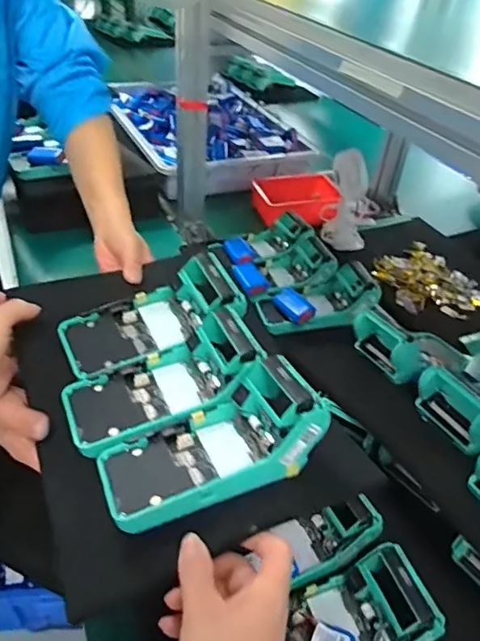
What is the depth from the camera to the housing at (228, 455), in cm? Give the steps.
Edge pixels: (113, 518), (316, 392)
Actual size parallel to the image plane ≈ 18.1 cm
Apparent size = √((316 − 113)² + (518 − 392)²) = 239 px
Focal length ≈ 510 px
Depth = focal length × actual size / apparent size = 510 × 18.1 / 239 = 38.6 cm
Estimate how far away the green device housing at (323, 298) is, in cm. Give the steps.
Edge pixels: (264, 326), (376, 282)
Actual size parallel to the image plane ≈ 17.5 cm
Apparent size = √((376 − 264)² + (326 − 282)²) = 120 px
Depth = focal length × actual size / apparent size = 510 × 17.5 / 120 = 74.4 cm
